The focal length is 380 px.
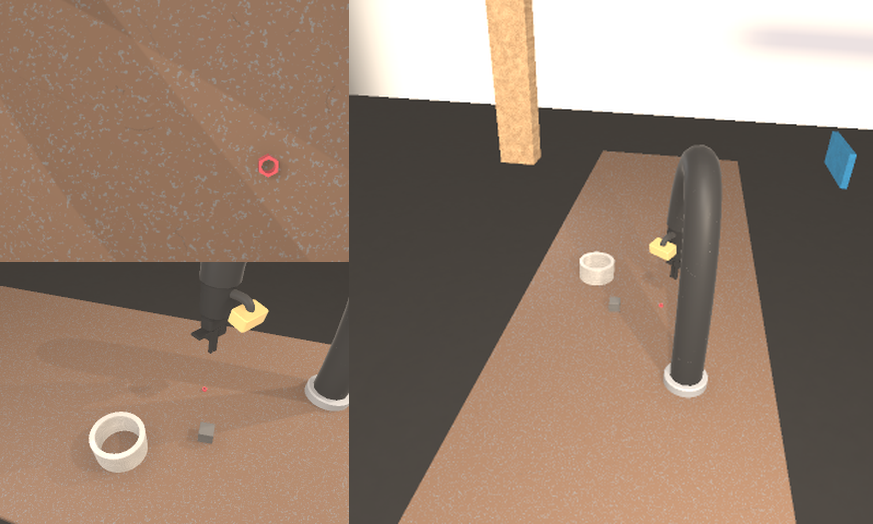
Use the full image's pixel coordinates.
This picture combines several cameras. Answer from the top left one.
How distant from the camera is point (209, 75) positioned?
0.183m

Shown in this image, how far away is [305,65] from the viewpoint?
177 mm

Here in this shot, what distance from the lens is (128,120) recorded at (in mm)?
192

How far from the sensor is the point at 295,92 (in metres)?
0.180

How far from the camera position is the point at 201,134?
0.619 feet

